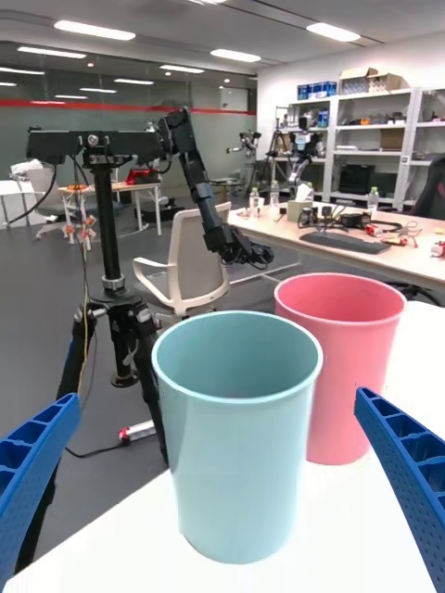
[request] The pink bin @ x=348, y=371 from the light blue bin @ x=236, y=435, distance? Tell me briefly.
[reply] Roughly 19cm in a straight line.
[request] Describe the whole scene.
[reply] A blue gripper reaches toward a white table holding a light blue bin and a pink bin in an indoor workspace. Behind them are a black robotic arm on a tripod, an office chair and a long desk cluttered with a keyboard, bottles and cables. Shelves line the back wall on the right, and a glass partition with a red stripe runs along the left.
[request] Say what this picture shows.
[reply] Two round, open-topped containers stand on a white table between blue gripper fingers, with a black robot arm on a tripod behind them.
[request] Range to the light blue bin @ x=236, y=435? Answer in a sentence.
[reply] That's 30cm.
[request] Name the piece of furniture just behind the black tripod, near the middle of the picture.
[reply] It is an office chair with a light-coloured back.
